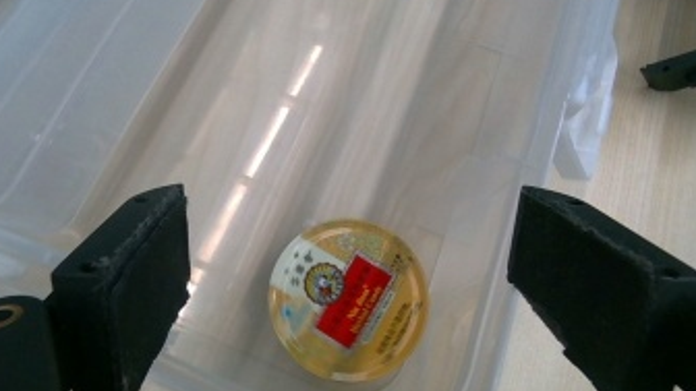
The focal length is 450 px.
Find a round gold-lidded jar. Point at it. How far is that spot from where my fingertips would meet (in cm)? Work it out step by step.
Where the fingertips would meet: at (349, 214), depth: about 11.4 cm
Round gold-lidded jar: at (349, 301), depth: about 21.0 cm
Ahead = object depth - fingertip depth = 21.0 - 11.4 = 9.6 cm
Right of the fingertips: about 0.8 cm
Down from the fingertips: about 4.7 cm
Total distance = sqrt(ahead^2 + right^2 + down^2) = sqrt(9.6^2 + 0.8^2 + 4.7^2) = 10.7 cm
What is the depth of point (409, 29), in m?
0.280
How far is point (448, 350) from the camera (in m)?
0.216
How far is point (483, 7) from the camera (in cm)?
28.6
